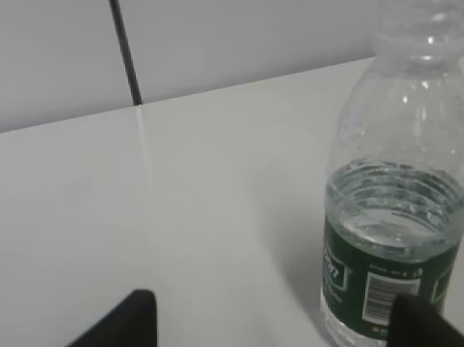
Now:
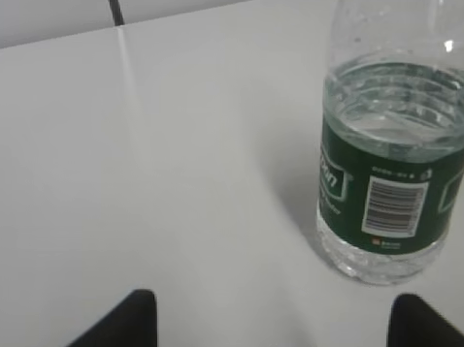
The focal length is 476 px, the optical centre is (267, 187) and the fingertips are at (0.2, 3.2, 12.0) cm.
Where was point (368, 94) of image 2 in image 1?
[365, 192]
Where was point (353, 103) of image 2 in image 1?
[352, 200]
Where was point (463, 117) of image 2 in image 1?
[449, 218]
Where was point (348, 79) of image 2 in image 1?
[347, 180]
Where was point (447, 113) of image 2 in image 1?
[435, 212]
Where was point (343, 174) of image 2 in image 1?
[343, 268]
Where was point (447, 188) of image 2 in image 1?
[437, 282]
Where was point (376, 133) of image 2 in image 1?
[372, 232]
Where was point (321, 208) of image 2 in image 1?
[325, 293]
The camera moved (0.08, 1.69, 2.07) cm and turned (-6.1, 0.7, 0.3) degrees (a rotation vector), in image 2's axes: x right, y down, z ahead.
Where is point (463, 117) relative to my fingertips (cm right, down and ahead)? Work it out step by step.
In image 1: (449, 218)
Lens distortion: small
With the camera's turn undone = (449, 218) rotated by (6.1, -0.7, -0.3) degrees = (442, 166)
Shift in y = 166 - 117 = 49 px
Pixels from centre = 166 - 187 = -21 px
Depth = (focal length * move down - pixels from centre * move ahead) / shift = (476 * 1.69 - (-21) * 2.07) / 49 = (804.44 - (-43.47)) / 49 = 847.91 / 49 = 17.3 cm
Right of the camera = (x - centre x) * depth / focal length = (463 - 267) * 17.3 / 476 = 7.1 cm
Down from the camera = (y - centre y) * depth / focal length = (117 - 187) * 17.3 / 476 = -2.5 cm
From the fingertips = (right, down, depth) - fingertips = (7.1, -2.5, 17.3) - (0.2, 3.2, 12.0) = (6.9, -5.7, 5.3) cm
Is that point where the fingertips would close? no
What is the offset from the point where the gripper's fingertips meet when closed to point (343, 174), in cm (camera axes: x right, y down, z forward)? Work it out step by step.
In image 1: (343, 268)
Lens distortion: small
With the camera's turn undone = (343, 268) rotated by (6.1, -0.7, -0.3) degrees = (336, 216)
Shift in y = 216 - 174 = 42 px
Pixels from centre = 216 - 187 = 29 px
Depth = (focal length * move down - pixels from centre * move ahead) / shift = (476 * 1.69 - 29 * 2.07) / 42 = (804.44 - 60.03) / 42 = 744.41 / 42 = 17.7 cm
Right of the camera = (x - centre x) * depth / focal length = (343 - 267) * 17.7 / 476 = 2.8 cm
Down from the camera = (y - centre y) * depth / focal length = (174 - 187) * 17.7 / 476 = -0.5 cm
From the fingertips = (right, down, depth) - fingertips = (2.8, -0.5, 17.7) - (0.2, 3.2, 12.0) = (2.6, -3.7, 5.7) cm
Is that point where the fingertips would close? no
